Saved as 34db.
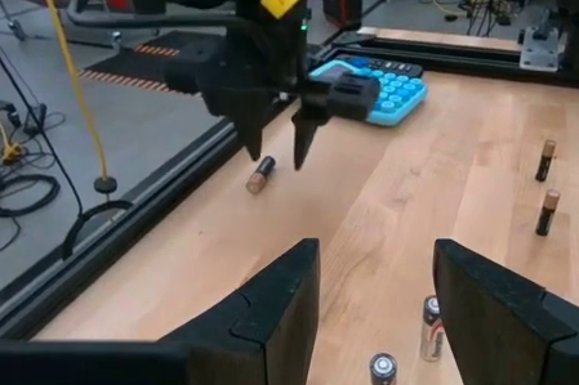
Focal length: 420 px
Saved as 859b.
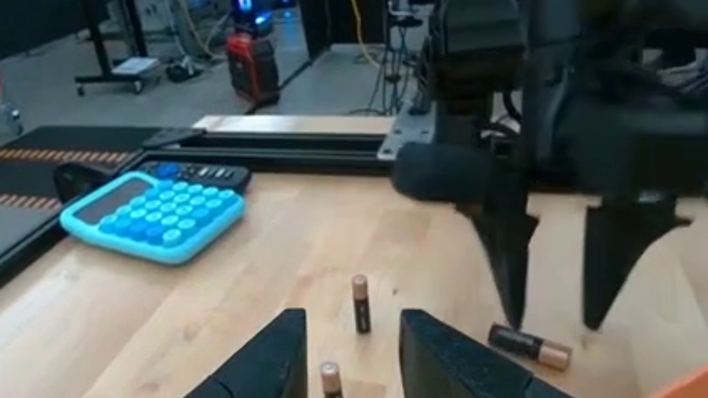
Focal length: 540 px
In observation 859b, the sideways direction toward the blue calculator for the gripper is left.
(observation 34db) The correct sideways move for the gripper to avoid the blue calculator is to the left.
